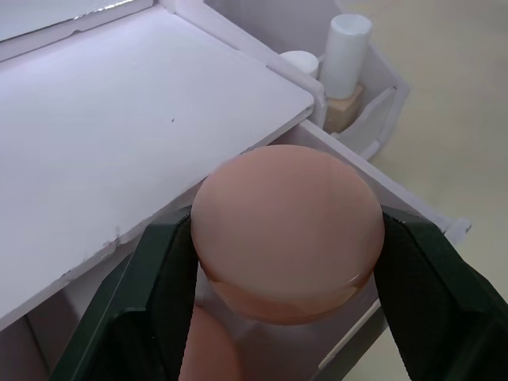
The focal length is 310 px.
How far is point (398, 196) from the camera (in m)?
0.107
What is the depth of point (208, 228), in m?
0.087
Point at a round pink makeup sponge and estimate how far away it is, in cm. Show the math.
Location: (288, 228)
Edges: (208, 276), (368, 187)
Size in the image = √((368 - 208)² + (276 - 187)²) = 183 px
Actual size ≈ 5.4 cm
Depth = focal length · actual size / size in the image = 310 · 5.4 / 183 = 9.1 cm
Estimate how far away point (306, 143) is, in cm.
13.9
